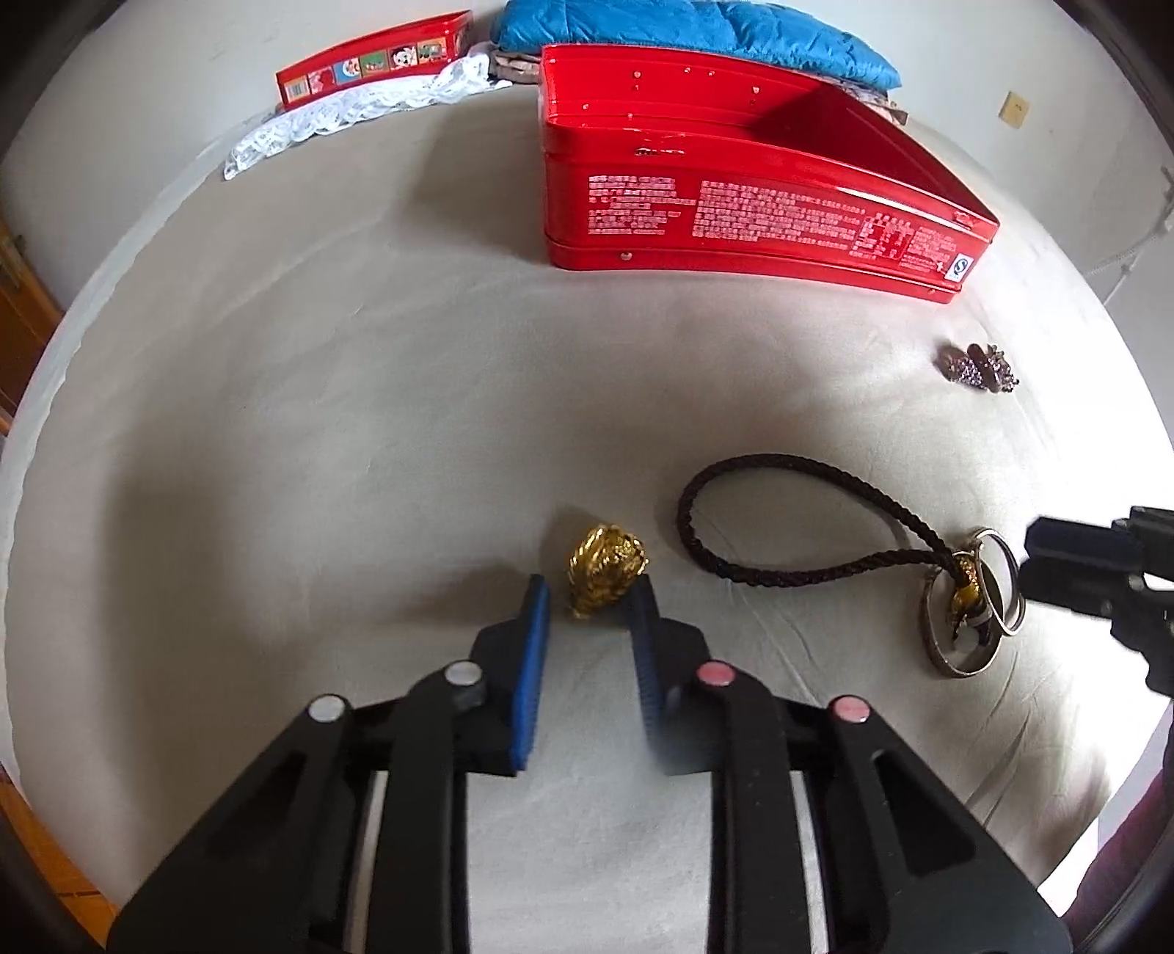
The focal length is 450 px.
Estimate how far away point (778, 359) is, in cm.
16.3
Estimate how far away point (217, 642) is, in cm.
10.9
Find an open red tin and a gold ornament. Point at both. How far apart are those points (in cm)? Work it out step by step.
Open red tin: at (734, 169), depth ~ 13.6 cm
Gold ornament: at (608, 569), depth ~ 12.1 cm
Offset across the image ~ 15.2 cm
Depth offset = 13.6 - 12.1 = 1.5 cm
Total distance = sqrt(offset across the image**2 + depth offset**2) = sqrt(15.2**2 + 1.5**2) = 15.3 cm
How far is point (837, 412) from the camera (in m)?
0.153
